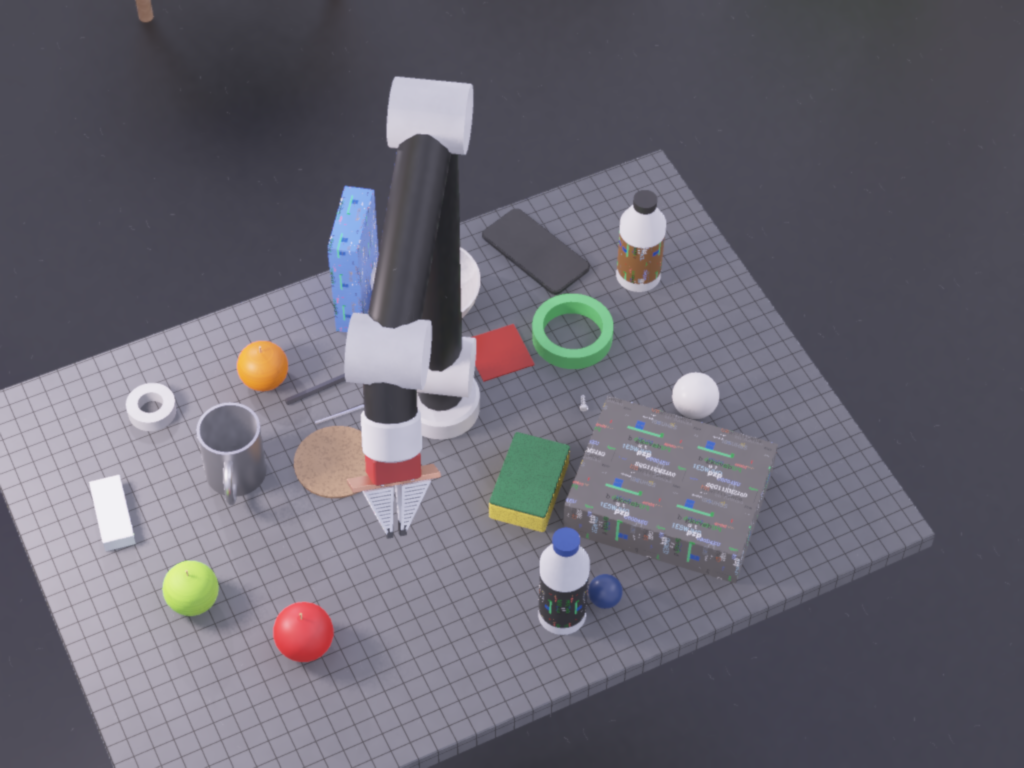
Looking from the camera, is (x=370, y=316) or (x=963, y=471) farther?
(x=963, y=471)

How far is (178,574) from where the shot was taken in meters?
2.337

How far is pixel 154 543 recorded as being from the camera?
242.7 centimetres

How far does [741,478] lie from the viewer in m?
2.415

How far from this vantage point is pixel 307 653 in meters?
2.298

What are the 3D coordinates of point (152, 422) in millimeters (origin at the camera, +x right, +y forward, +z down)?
(-438, 2507, 47)

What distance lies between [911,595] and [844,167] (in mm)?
915

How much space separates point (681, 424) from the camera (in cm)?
246.0

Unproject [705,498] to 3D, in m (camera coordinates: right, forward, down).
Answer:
(0.225, 2.398, 0.133)

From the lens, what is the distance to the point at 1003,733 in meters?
3.154

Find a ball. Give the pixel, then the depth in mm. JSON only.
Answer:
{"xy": [605, 591], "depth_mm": 2351}

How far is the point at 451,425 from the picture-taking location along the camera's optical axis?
2.493 meters

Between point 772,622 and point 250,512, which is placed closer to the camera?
point 250,512

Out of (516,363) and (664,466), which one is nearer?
(664,466)

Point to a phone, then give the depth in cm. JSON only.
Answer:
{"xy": [536, 251], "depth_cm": 268.3}

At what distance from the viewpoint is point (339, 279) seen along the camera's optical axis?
2526mm

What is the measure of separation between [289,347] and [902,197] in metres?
1.583

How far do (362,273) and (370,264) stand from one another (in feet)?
0.174

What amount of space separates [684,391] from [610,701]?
834mm
